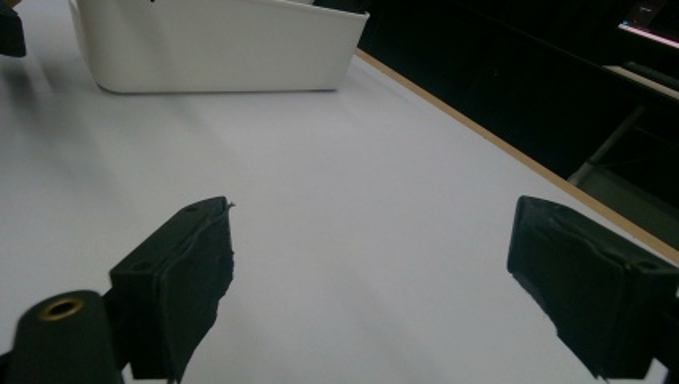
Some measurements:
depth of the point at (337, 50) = 39.1 centimeters.
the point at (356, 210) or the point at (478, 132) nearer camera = The point at (356, 210).
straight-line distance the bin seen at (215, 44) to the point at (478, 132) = 40.3 centimeters.
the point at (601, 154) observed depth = 141.6 centimeters.
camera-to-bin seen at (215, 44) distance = 30.6 centimeters.
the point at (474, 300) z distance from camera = 23.1 centimeters.
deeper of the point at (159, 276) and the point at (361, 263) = The point at (361, 263).
